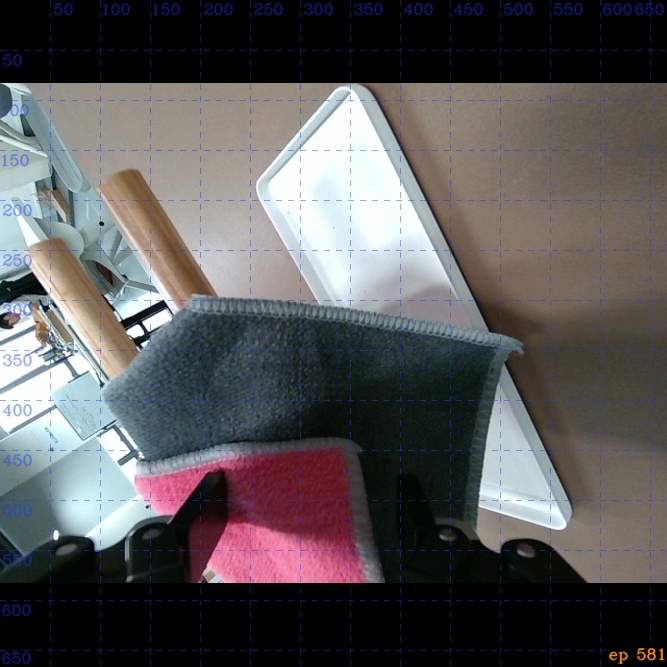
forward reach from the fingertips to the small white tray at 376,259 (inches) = 2
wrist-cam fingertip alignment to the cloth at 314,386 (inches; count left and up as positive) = 0, 2
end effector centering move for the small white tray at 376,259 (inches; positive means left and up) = -1, 4
